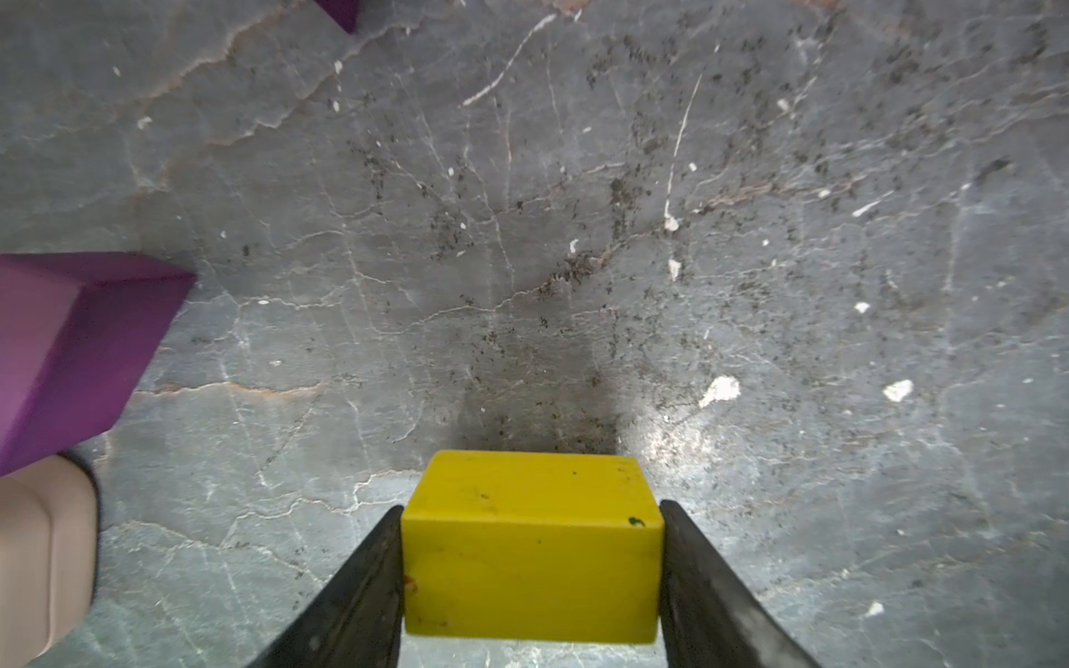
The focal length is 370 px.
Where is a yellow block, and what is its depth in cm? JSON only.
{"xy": [532, 534], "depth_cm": 7.6}
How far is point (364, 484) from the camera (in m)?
0.126
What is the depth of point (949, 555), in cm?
11.9
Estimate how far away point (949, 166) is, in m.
0.100
